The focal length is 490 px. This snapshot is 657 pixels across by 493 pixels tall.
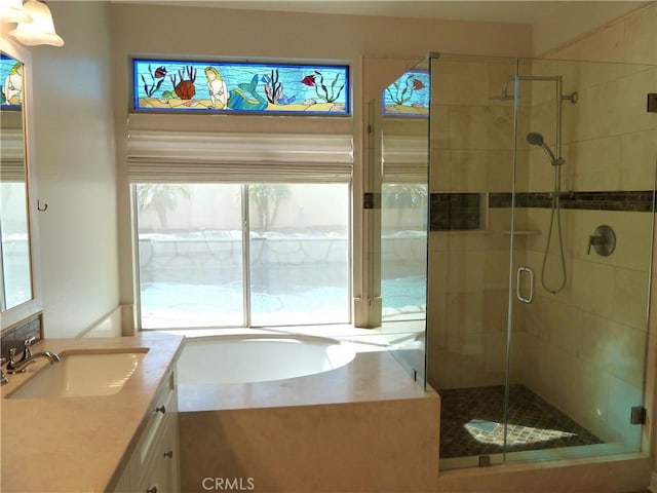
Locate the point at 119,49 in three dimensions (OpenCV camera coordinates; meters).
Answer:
(-1.36, -1.28, 3.19)

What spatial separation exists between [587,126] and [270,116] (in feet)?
6.46

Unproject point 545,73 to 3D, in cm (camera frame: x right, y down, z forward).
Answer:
(128, -102, 289)

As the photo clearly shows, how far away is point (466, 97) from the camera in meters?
2.98

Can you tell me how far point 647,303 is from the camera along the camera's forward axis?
2.56 meters

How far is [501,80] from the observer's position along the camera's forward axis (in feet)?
9.48

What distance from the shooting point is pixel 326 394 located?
231 centimetres

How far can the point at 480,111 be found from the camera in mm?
3035

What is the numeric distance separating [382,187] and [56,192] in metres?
1.85

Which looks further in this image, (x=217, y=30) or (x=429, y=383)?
(x=217, y=30)

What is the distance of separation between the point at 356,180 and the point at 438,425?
1760 millimetres

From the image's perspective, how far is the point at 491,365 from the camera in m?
3.06

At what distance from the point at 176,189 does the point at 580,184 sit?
259cm

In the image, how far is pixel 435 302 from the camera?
9.70 ft

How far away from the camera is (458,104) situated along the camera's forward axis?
299 cm

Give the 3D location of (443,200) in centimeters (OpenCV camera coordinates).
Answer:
(70, -28, 298)

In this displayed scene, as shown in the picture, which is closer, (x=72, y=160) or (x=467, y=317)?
(x=72, y=160)

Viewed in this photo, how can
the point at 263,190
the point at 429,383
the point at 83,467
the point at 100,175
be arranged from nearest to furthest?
the point at 83,467 < the point at 429,383 < the point at 100,175 < the point at 263,190

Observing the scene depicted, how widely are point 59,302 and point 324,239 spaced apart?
180 centimetres

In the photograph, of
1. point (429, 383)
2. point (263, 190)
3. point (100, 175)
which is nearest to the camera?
point (429, 383)

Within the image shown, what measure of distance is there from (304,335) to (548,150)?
1.94 metres

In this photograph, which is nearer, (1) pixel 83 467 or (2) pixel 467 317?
(1) pixel 83 467

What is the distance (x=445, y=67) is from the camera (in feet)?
9.18
